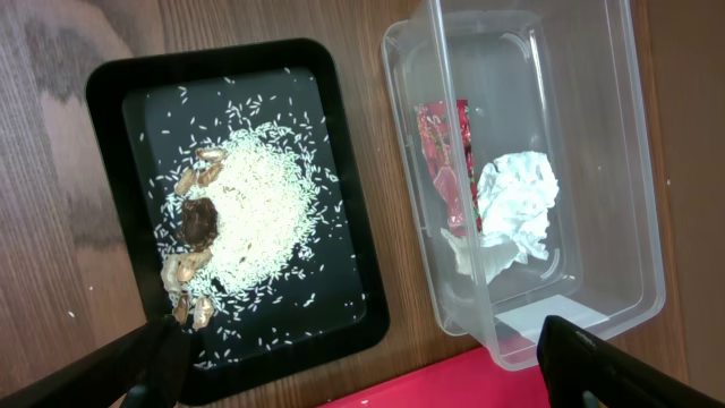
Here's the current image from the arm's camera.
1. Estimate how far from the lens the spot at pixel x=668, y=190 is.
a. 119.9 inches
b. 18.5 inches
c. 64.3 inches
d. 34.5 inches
b
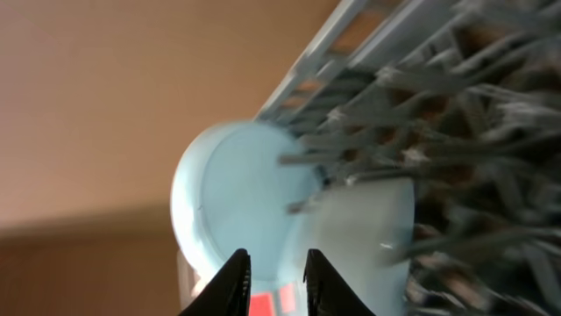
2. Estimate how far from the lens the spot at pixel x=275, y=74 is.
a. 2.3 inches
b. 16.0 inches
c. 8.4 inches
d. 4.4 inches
b
